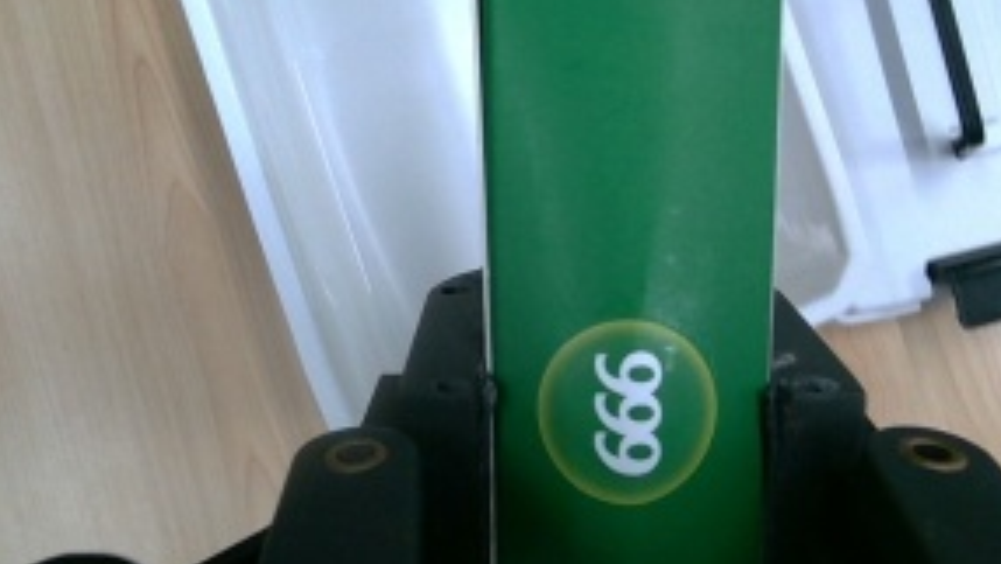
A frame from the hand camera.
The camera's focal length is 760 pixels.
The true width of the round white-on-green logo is 1.8 cm.
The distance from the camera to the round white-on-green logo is 7.8 cm.
